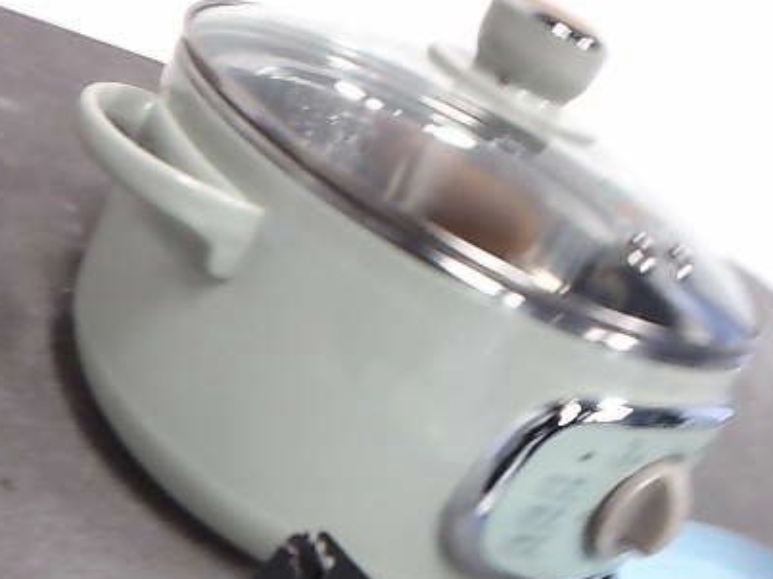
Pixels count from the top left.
1. How long is the round knob at 536,48 in reality?
(a) 20 millimeters (b) 88 millimeters (c) 42 millimeters
c
2. depth from camera for the round knob at 536,48
(a) 185 millimeters (b) 294 millimeters
b
